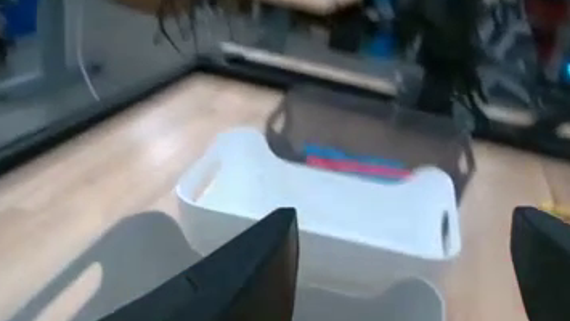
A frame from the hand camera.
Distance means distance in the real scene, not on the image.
the spot at pixel (236, 273) / the spot at pixel (89, 121) distance = 57.2 centimetres
the spot at pixel (326, 148) / the spot at pixel (36, 206) distance = 27.6 centimetres
the spot at pixel (236, 13) / the spot at pixel (143, 217) distance = 259.4 centimetres
the spot at pixel (36, 206) camera range = 46.0 centimetres
